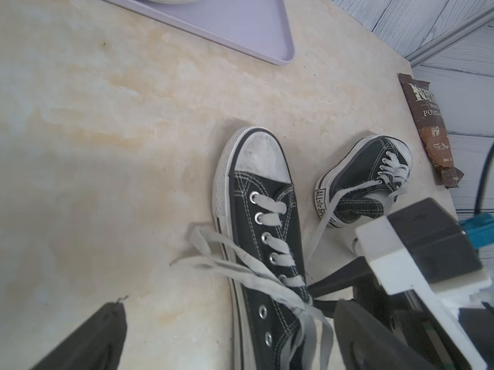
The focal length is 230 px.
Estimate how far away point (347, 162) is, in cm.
30.7
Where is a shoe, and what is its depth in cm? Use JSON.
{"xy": [255, 209], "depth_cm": 18.5}
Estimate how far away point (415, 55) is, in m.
0.670
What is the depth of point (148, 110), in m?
0.196
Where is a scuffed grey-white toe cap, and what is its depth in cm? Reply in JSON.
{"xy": [260, 159], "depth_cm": 20.6}
